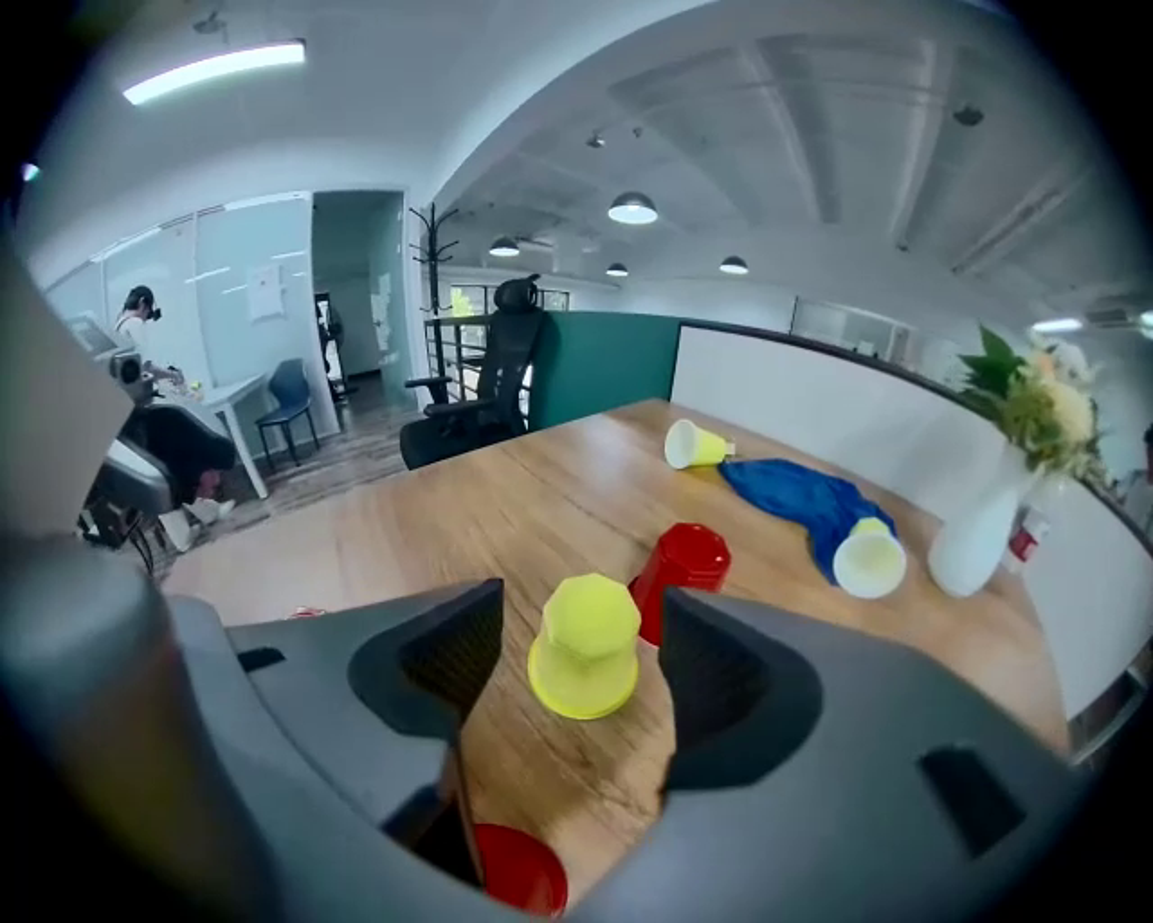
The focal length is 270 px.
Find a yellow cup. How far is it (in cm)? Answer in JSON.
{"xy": [690, 447], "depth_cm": 37.3}
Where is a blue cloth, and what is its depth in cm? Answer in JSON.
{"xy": [826, 505], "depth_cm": 29.3}
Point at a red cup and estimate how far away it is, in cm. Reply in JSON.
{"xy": [690, 556], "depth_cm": 15.7}
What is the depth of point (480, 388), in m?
1.353
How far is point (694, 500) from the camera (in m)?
0.332
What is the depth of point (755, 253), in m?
3.780
